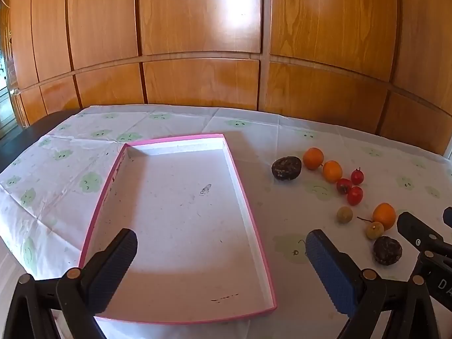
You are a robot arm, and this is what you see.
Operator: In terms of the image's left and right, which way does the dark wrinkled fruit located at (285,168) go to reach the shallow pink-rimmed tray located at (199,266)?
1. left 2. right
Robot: 1.
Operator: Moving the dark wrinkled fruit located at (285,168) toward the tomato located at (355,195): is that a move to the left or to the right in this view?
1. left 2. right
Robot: 2.
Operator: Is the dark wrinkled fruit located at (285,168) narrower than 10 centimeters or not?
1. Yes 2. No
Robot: 1.
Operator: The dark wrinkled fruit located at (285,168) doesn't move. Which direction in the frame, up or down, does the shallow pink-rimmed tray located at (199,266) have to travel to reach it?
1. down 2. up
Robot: 2.
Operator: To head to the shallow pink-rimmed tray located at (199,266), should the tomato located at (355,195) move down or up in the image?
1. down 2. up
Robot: 1.
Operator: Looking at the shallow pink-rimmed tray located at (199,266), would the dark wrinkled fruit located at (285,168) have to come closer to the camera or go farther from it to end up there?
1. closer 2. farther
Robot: 1.
